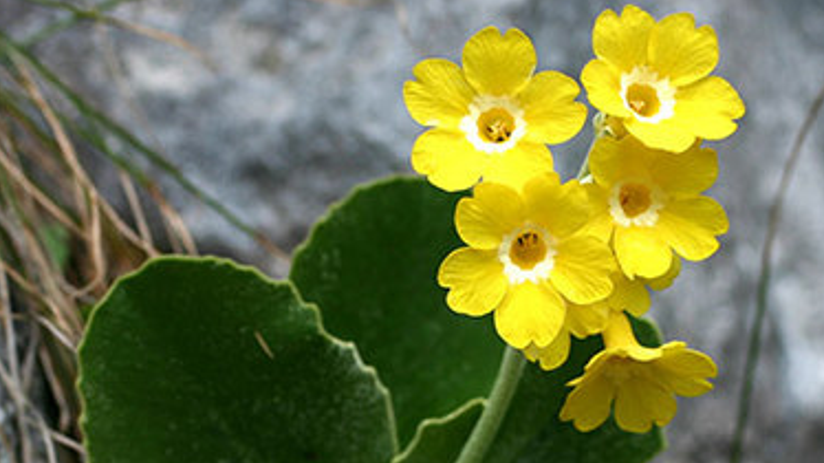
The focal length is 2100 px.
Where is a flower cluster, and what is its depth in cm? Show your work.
Pixel: (584, 217)
Opposite edges: (598, 18), (624, 428)
Span in pixels = sqrt((624 - 598)^2 + (428 - 18)^2) = 411 px
True span ≈ 4.8 cm
Distance = focal length * true span / span in pixels = 2100 * 4.8 / 411 = 24.5 cm
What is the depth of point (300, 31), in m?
0.359
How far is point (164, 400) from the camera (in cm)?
28.7
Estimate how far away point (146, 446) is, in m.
0.288
